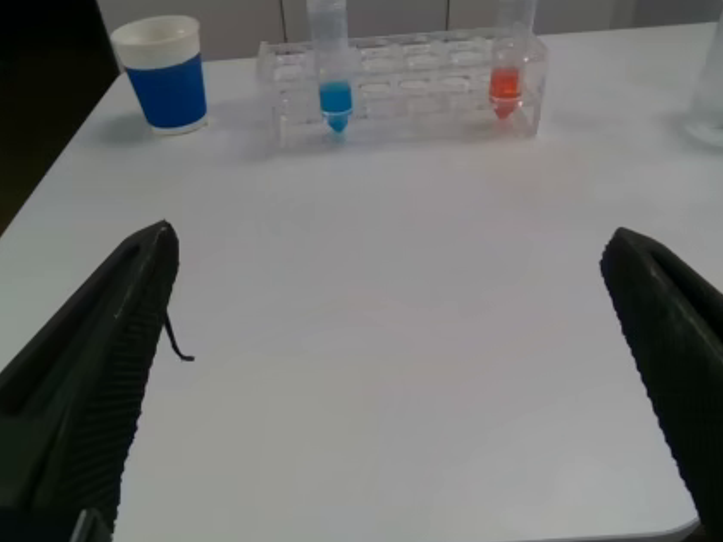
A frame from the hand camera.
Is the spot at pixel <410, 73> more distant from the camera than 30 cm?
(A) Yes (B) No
(A)
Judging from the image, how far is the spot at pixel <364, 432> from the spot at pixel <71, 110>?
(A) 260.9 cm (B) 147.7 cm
(A)
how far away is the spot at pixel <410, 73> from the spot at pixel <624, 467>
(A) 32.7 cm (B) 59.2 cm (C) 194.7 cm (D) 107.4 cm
(A)
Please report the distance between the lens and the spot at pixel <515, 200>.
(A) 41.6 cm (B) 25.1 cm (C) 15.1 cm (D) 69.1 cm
(A)
